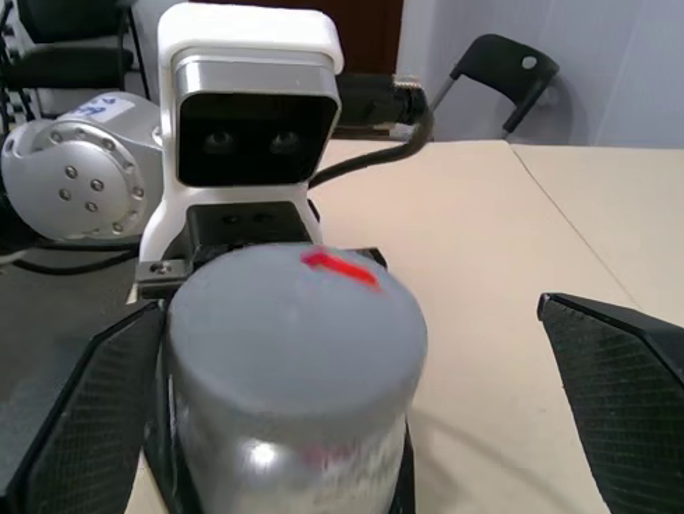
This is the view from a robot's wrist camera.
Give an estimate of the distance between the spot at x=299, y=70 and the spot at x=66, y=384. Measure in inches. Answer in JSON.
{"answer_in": 3.9}
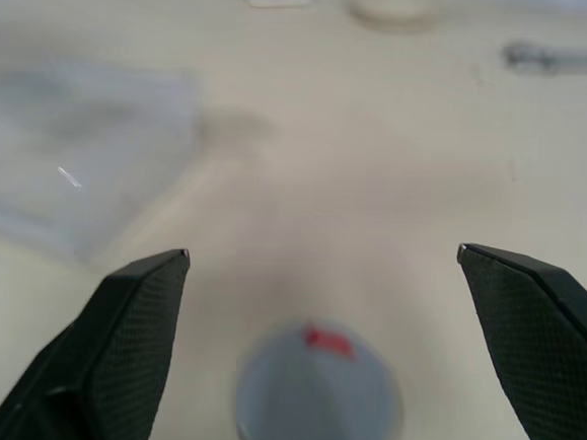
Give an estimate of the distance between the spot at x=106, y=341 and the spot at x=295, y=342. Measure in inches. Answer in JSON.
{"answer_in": 3.4}
